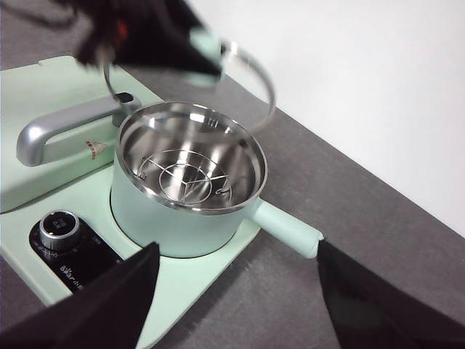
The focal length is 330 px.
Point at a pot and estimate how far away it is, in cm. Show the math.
Pixel: (184, 189)
Opposite edges: (216, 249), (217, 112)
Span in the image = sqrt((217 - 216)**2 + (249 - 112)**2) = 137 px
Physical span ~ 15.4 cm
Distance from the camera = focal length * physical span / span in the image = 330 * 15.4 / 137 = 37.1 cm
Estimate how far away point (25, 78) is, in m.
0.398
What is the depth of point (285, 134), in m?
0.666
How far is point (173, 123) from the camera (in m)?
0.368
